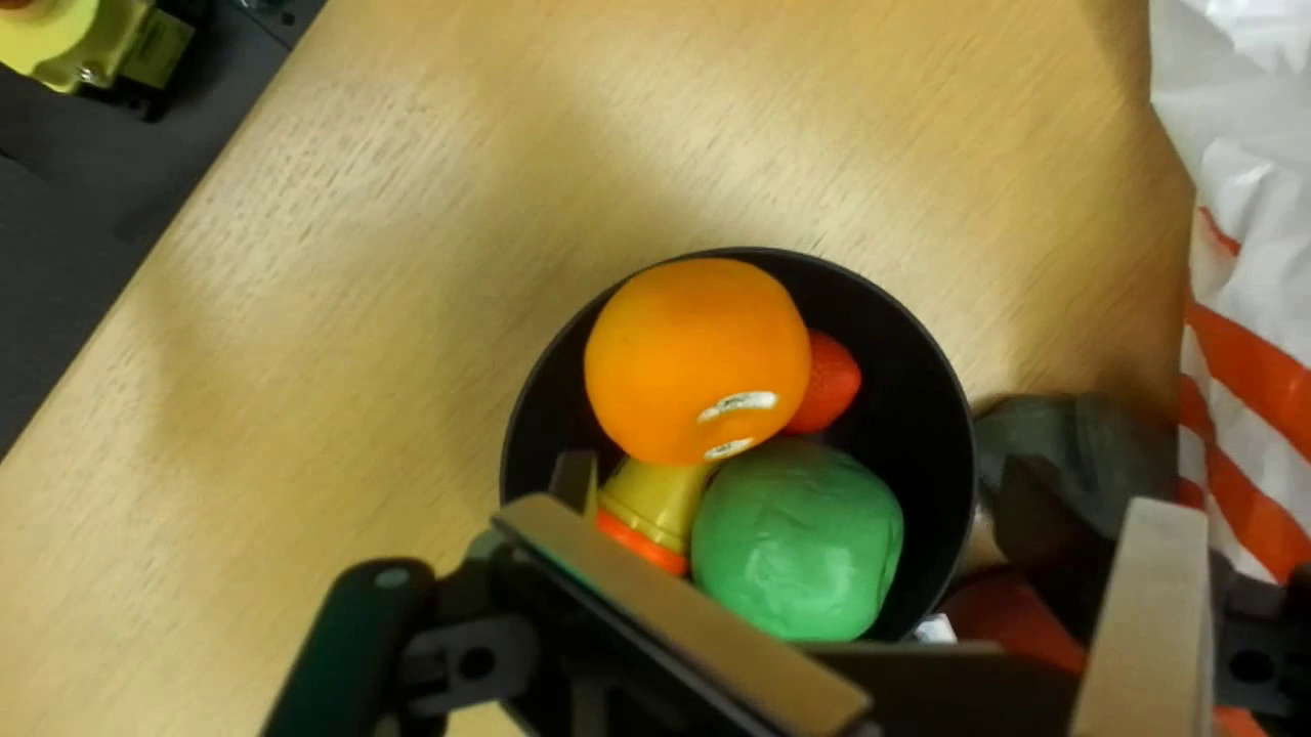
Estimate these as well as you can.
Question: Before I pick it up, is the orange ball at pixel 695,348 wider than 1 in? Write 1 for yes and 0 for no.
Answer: 1

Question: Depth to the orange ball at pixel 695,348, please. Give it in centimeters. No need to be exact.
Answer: 22 cm

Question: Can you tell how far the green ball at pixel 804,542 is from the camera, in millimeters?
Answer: 261 mm

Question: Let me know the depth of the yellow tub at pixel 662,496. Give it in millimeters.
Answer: 289 mm

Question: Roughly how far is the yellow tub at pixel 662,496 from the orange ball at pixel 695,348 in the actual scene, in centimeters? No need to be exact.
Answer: 9 cm

